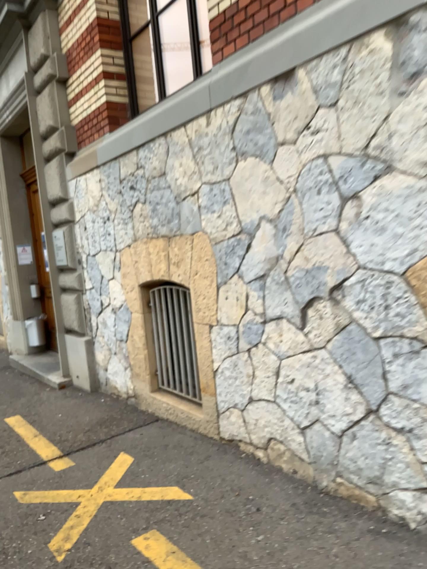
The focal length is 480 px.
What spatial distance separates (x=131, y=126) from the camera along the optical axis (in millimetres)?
3904

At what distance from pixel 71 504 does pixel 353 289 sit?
6.77ft

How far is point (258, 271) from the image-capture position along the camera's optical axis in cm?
289

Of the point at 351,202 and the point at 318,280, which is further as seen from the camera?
the point at 318,280

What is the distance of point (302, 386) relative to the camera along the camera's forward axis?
2697mm

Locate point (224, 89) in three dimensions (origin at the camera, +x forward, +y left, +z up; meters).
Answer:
(2.92, -0.07, 1.16)

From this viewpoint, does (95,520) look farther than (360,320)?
Yes

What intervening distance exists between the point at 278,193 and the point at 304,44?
75 centimetres

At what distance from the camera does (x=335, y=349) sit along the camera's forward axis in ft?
8.08

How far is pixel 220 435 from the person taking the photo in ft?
11.3

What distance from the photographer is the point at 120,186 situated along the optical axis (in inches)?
171

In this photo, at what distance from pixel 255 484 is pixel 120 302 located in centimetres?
241

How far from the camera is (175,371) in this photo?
409 cm

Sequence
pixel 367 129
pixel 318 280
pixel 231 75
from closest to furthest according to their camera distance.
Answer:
pixel 367 129 → pixel 318 280 → pixel 231 75

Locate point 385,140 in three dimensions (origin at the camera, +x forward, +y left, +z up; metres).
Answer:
(2.07, -0.75, 0.60)

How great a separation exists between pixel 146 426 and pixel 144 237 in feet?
5.24

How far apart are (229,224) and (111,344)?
236 centimetres

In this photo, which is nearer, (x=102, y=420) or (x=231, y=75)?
(x=231, y=75)

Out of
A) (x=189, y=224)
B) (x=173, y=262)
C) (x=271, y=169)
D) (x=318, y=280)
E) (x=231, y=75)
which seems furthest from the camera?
(x=173, y=262)

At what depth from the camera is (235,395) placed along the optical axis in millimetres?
3260

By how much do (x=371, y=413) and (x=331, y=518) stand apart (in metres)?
0.56

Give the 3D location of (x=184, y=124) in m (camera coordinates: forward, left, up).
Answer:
(3.34, 0.20, 1.08)

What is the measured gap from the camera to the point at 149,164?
3836 mm
